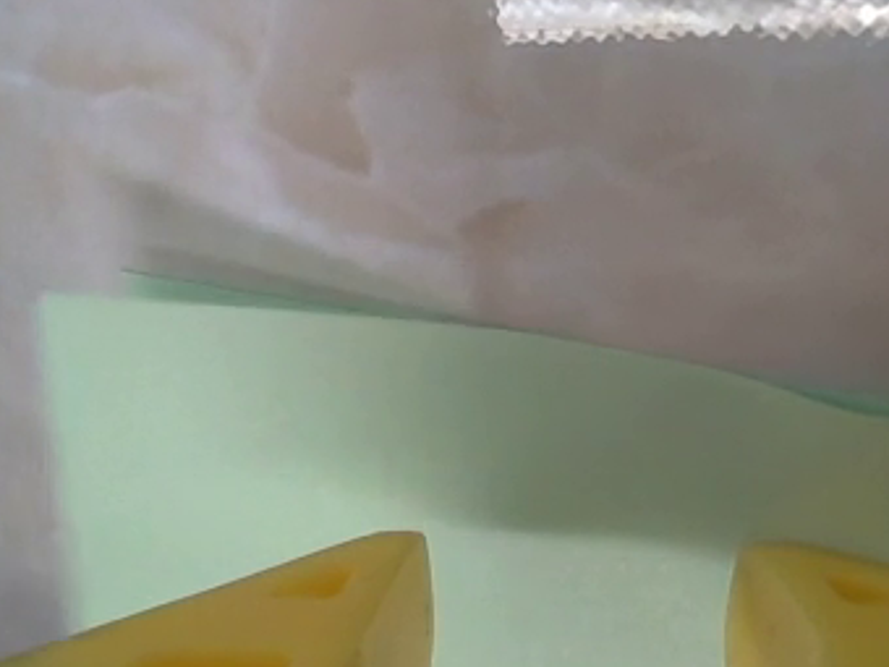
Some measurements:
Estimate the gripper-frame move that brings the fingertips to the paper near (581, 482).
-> 0.1 in to the left / 0.2 in up / 0.3 in forward.
